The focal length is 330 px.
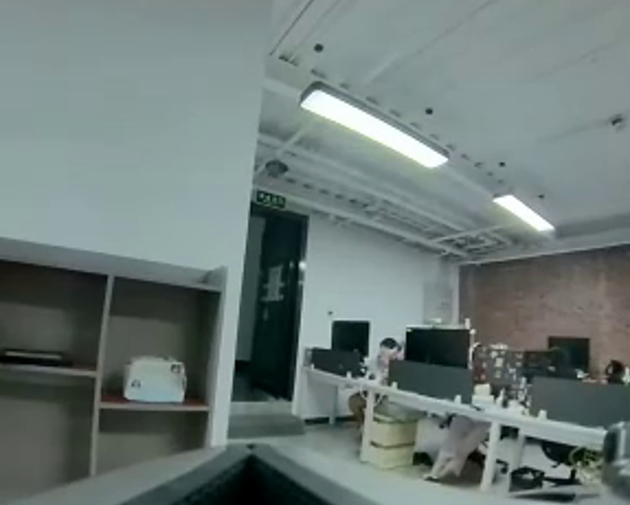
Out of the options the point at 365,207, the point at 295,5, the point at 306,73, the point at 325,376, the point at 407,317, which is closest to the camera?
the point at 295,5

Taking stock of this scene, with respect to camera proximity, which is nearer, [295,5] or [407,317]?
[295,5]

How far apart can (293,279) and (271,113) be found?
1890 millimetres

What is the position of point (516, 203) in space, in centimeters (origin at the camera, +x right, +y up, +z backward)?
(184.8, 47.3, -292.0)

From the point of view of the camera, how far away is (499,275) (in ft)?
15.225

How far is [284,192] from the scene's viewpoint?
3403 millimetres

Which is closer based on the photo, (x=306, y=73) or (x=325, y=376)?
(x=306, y=73)

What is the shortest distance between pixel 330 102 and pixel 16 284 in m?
1.648

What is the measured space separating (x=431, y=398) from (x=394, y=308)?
2.116m

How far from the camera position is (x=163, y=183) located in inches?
29.58

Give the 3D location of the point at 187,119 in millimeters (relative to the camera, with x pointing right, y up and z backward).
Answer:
(-326, 363, -815)

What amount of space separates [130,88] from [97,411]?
2.550 ft

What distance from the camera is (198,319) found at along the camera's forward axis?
2.403 ft

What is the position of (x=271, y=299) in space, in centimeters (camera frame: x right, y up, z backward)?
(-51.2, -55.7, -385.5)

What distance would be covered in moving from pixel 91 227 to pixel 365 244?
373.1 cm

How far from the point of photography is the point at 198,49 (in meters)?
0.868

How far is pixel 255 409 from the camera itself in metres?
3.123

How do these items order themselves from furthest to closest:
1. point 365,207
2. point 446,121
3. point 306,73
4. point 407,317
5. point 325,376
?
point 407,317, point 365,207, point 325,376, point 446,121, point 306,73

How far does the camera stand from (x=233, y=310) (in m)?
0.806

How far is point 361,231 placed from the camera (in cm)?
419.5

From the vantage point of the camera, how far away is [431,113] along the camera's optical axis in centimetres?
239.8

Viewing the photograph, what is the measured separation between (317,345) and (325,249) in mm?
1109
